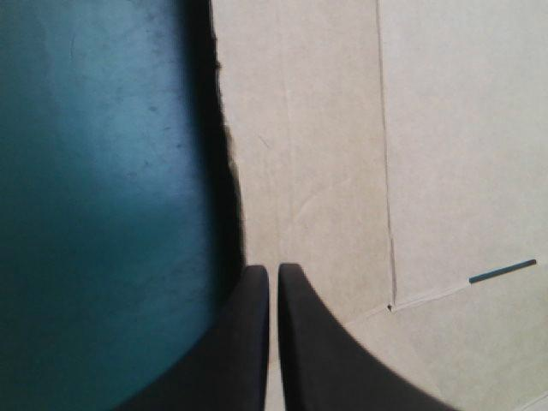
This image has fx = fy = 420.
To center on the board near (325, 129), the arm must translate right.
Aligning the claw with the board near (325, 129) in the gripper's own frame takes 28 millimeters to the right and 21 millimeters up.
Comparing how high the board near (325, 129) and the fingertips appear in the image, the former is higher.
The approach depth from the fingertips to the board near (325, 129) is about 113 millimeters.
